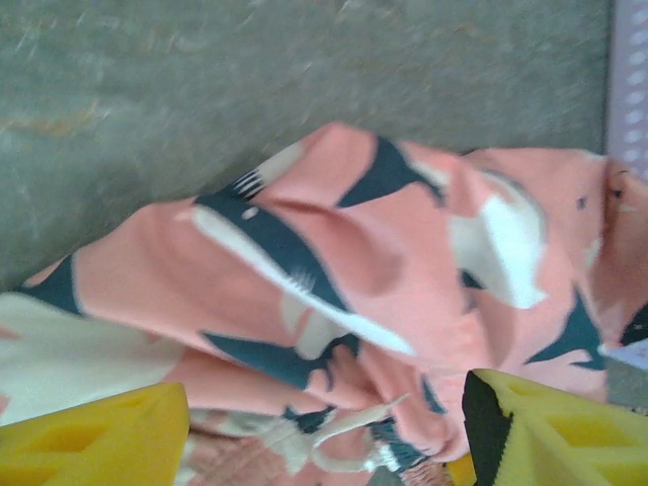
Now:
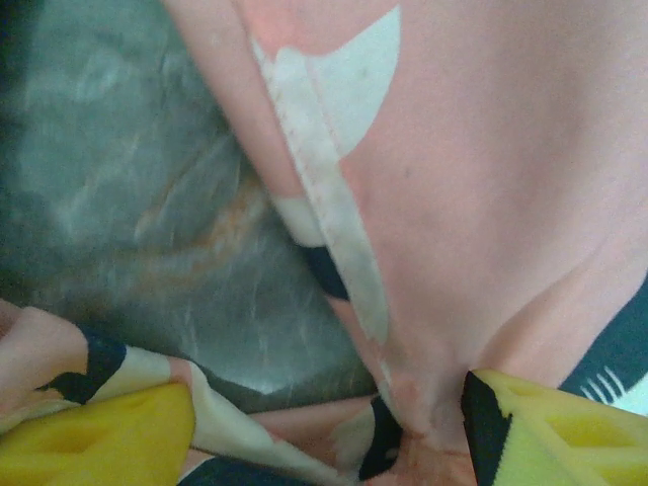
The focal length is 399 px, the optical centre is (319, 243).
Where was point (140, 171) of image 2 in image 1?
out of view
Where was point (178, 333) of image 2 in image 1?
out of view
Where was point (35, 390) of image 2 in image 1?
out of view
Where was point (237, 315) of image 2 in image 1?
out of view
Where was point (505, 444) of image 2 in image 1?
on the gripper
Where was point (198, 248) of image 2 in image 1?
out of view
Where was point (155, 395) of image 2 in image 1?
on the gripper
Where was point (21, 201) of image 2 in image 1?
out of view
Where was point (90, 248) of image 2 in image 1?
out of view
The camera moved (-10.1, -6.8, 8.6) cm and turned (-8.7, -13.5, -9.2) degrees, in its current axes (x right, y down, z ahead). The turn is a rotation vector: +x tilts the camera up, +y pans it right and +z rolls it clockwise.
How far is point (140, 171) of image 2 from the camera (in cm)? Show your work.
Match in image 1: out of view, so can't triangulate
Depth ≈ 7.4 cm
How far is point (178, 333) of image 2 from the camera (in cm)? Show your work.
Match in image 1: out of view, so can't triangulate
Depth ≈ 8.5 cm
